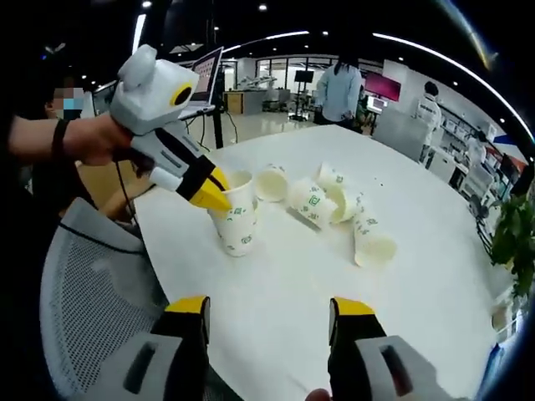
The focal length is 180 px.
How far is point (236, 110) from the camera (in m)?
4.262
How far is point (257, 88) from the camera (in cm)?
405.0
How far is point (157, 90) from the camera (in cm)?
9.5
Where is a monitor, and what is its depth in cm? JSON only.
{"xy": [379, 85], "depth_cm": 168.2}
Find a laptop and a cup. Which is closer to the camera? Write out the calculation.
Laptop: at (196, 104), depth ≈ 58.9 cm
Cup: at (307, 198), depth ≈ 30.7 cm
Depths: 30.7 < 58.9
Answer: cup
